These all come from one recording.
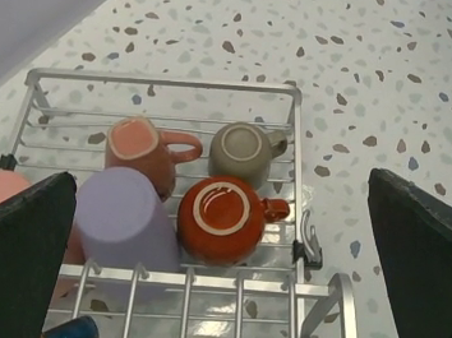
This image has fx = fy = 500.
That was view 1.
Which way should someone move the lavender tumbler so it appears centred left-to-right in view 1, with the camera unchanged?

right

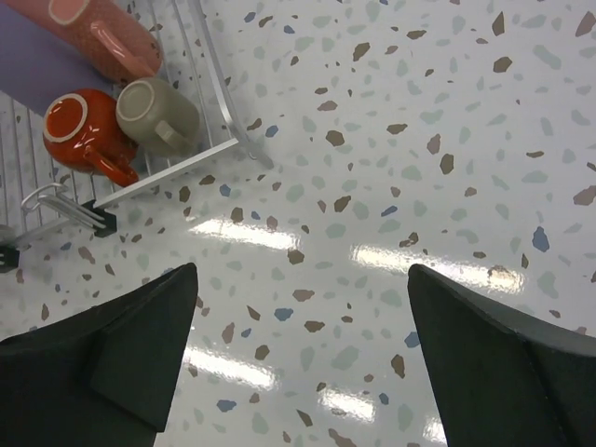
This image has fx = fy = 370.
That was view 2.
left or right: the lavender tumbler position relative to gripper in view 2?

left

